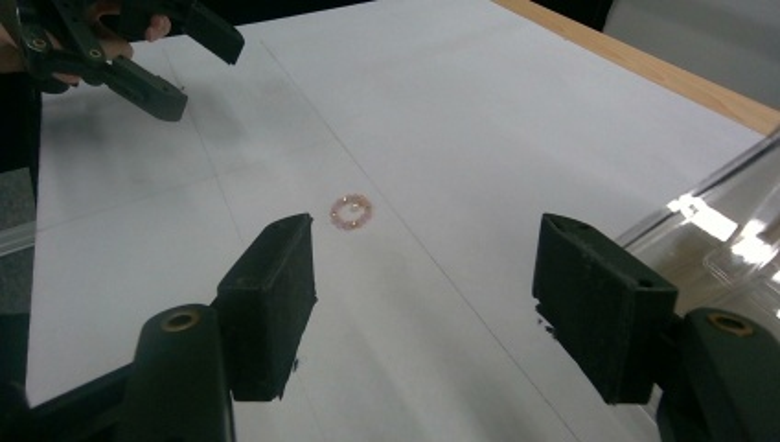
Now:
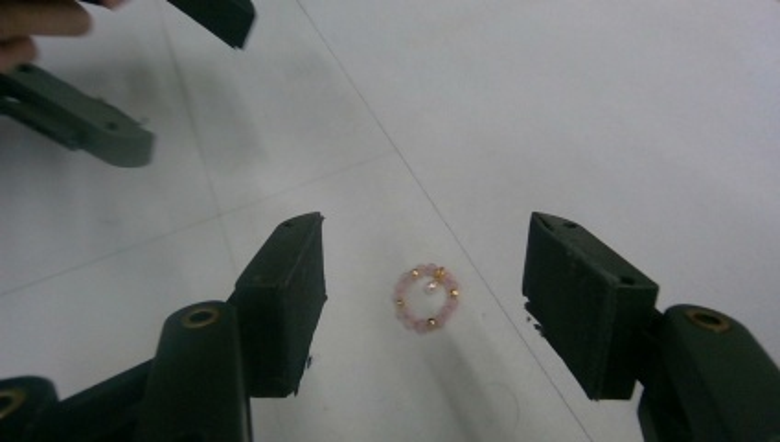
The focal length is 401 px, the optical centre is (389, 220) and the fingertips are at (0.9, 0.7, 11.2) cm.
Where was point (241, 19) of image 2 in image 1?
[235, 45]
